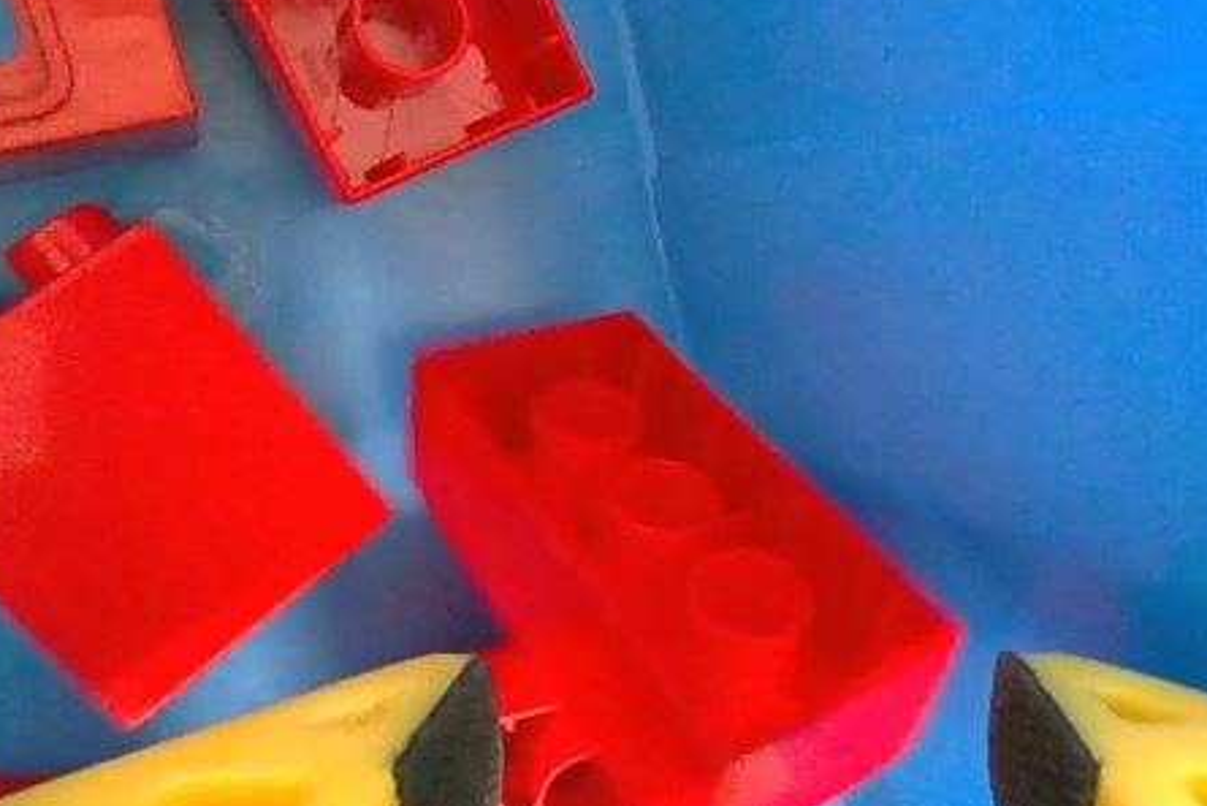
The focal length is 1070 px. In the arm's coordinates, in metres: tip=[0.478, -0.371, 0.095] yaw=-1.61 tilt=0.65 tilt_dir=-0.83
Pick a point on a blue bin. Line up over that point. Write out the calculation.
Blue bin: at (1105, 58)
Spot straight below the gripper: (744, 710)
Offset right in the picture ≈ 0.017 m
Offset up in the picture ≈ 0.054 m
Picture right, in the arm's axes = (cos(yaw), sin(yaw)) = (cos(-1.61), sin(-1.61)) = (-0.039, -0.999)
Picture up, in the arm's axes = (-sin(yaw), cos(yaw)) = (0.999, -0.039)
Move = offset right × picture right + offset up × picture up = 0.017 × (-0.039, -0.999) + 0.054 × (0.999, -0.039) = (0.053, -0.019) m
New position = tip + move = (0.478, -0.371) + (0.053, -0.019) = (0.531, -0.390) m
Length of the move = √(0.053² + (-0.019)²) = 0.056 m
Already lined up (within 0.02 m)? 0.056 ≥ 0.02, so no
